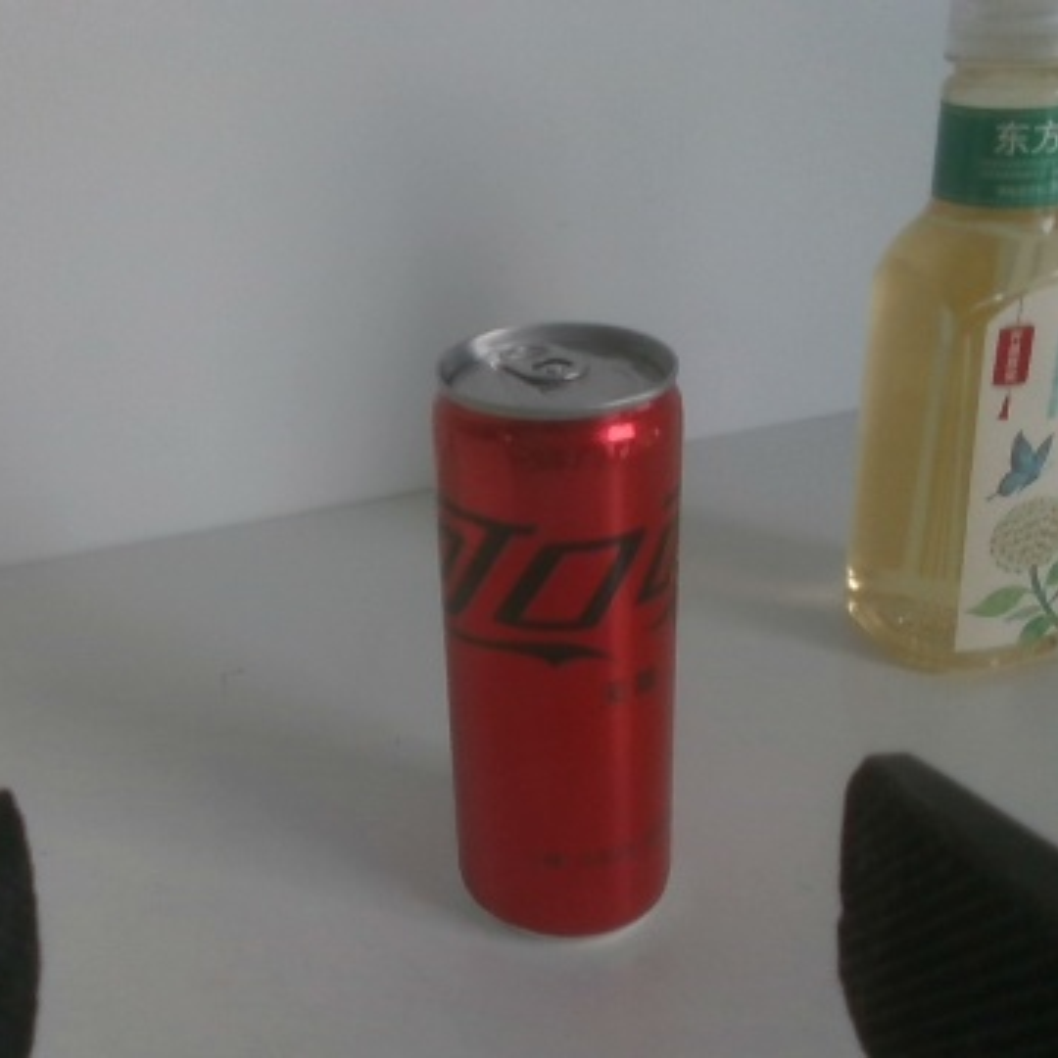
can see the cola can: Yep
